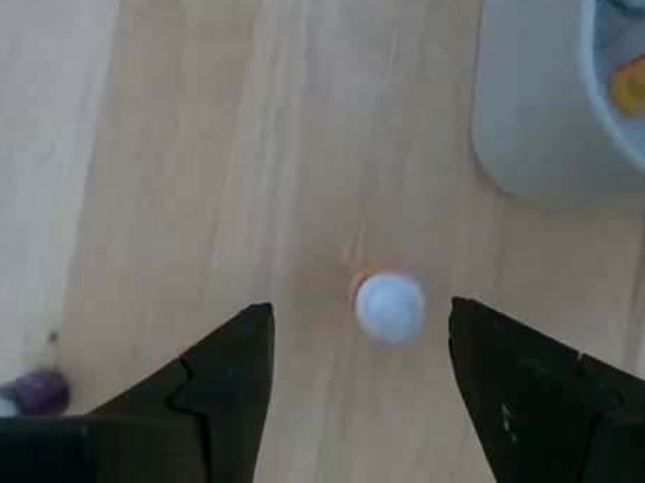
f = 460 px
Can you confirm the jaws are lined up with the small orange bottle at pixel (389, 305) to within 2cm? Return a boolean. true
